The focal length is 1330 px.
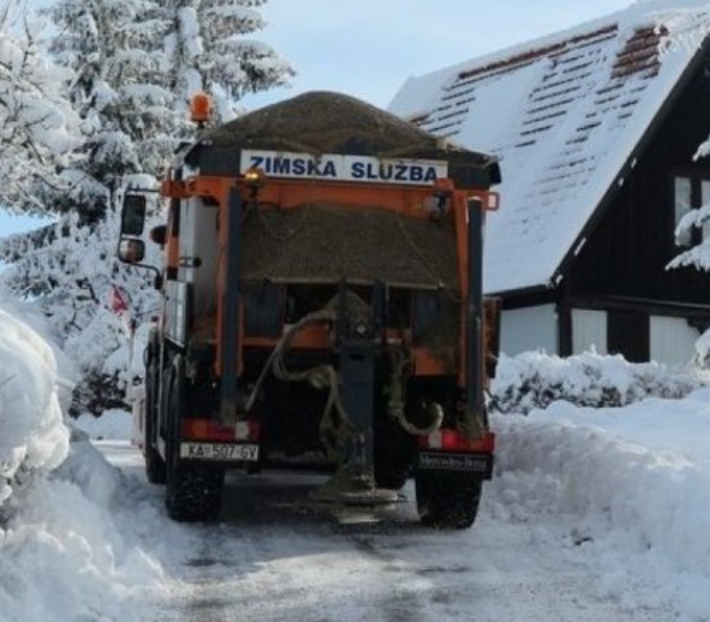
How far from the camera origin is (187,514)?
32.8 ft

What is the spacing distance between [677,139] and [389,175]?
18.9 meters

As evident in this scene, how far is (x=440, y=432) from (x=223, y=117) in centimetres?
1927

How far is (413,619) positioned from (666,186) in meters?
21.5

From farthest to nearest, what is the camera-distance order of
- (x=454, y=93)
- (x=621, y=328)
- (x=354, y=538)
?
(x=454, y=93) > (x=621, y=328) > (x=354, y=538)

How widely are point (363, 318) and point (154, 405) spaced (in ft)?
11.3

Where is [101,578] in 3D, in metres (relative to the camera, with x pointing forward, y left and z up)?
(7.28, 1.39, -1.47)

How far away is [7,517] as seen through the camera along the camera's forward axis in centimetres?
720

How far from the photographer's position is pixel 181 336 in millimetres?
10037

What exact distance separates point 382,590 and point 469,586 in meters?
0.56

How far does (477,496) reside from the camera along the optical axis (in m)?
10.1

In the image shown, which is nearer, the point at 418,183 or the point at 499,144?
the point at 418,183

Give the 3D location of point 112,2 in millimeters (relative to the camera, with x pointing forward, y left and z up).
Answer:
(26547, 4862, 6198)

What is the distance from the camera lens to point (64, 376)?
8416 mm

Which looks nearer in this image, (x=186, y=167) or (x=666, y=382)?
(x=186, y=167)

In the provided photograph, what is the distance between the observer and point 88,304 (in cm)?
2593

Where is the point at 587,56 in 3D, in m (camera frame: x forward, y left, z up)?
(29.67, -5.15, 5.63)

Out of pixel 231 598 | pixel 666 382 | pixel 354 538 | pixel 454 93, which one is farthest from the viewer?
pixel 454 93

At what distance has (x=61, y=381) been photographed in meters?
8.15

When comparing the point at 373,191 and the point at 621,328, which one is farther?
the point at 621,328

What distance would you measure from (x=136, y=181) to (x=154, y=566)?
704 inches

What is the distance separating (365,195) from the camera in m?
10.1

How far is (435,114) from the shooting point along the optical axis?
33.2 metres
